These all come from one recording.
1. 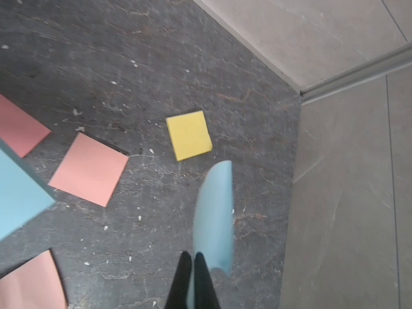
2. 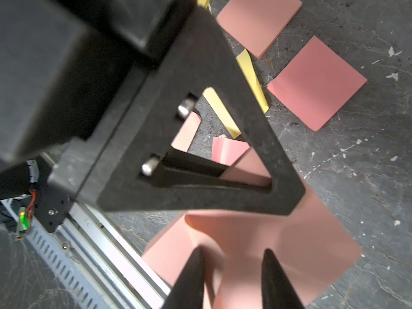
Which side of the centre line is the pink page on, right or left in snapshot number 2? Right.
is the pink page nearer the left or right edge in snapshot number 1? Left.
